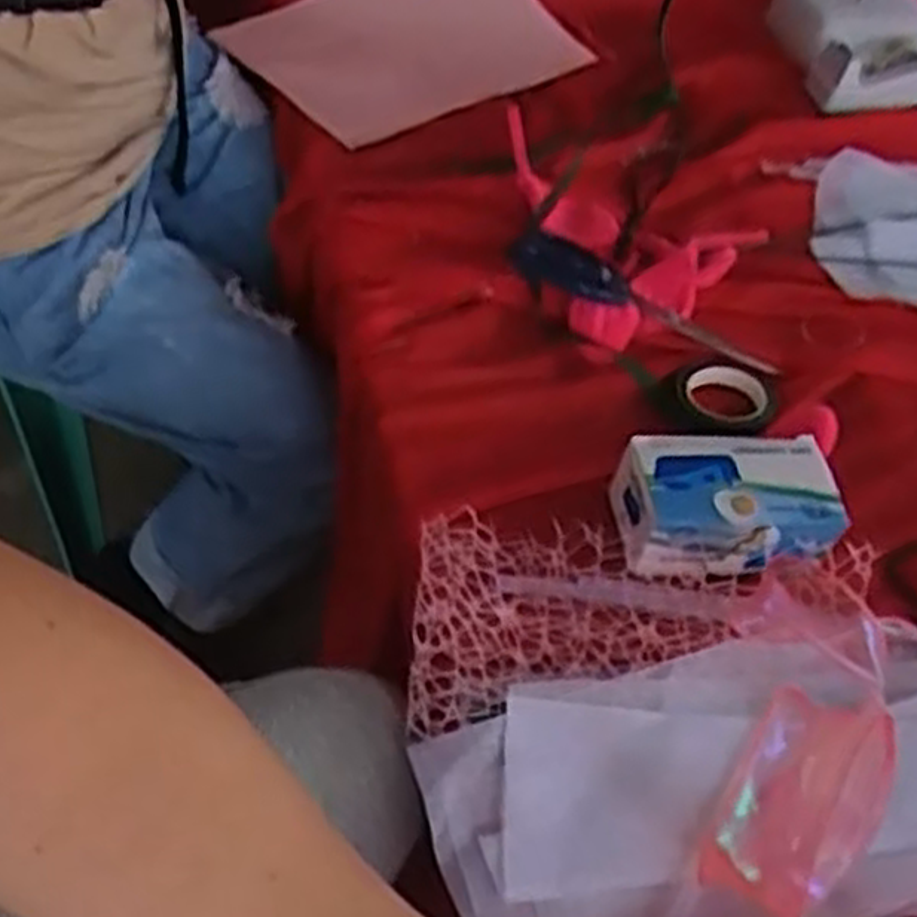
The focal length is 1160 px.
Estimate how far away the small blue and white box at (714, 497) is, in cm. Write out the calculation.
Endpoints: (610, 504), (844, 504)
True size: about 12.5 cm
Size in pixels = 844 - 610 = 234 px
Distance = focal length * true size / size in pixels = 1160 * 12.5 / 234 = 62.0 cm
